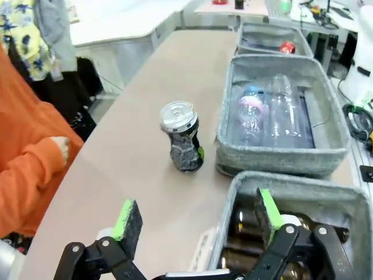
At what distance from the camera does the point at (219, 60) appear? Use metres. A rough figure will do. 0.66 m.
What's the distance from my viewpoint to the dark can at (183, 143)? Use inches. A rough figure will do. 13 in.
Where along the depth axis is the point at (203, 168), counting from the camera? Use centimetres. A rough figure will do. 39 cm.
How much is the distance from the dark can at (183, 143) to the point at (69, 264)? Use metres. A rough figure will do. 0.27 m.
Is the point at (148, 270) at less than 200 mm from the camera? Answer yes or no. No.
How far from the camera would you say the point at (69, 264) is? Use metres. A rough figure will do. 0.08 m.
